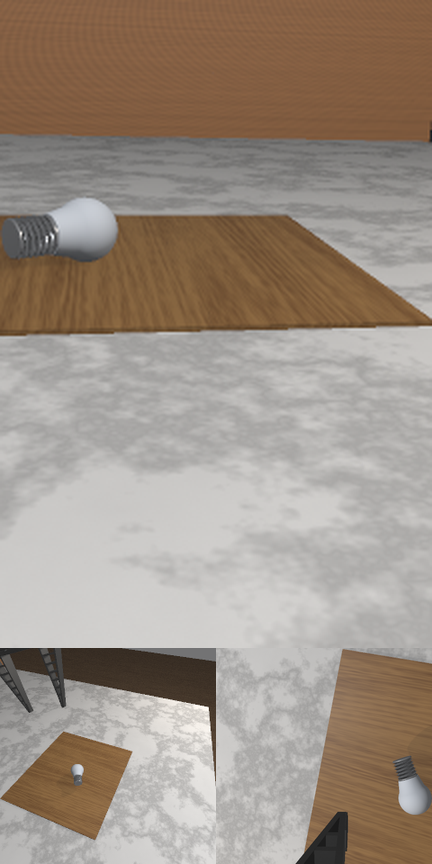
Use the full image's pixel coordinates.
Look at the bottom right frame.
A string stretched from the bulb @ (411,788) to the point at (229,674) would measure 32.2cm.
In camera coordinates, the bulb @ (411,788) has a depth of 39.0cm.
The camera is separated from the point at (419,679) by 40.8cm.
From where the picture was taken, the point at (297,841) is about 50.1cm away.
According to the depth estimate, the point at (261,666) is 49.0cm from the camera.
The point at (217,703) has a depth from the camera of 52.4cm.
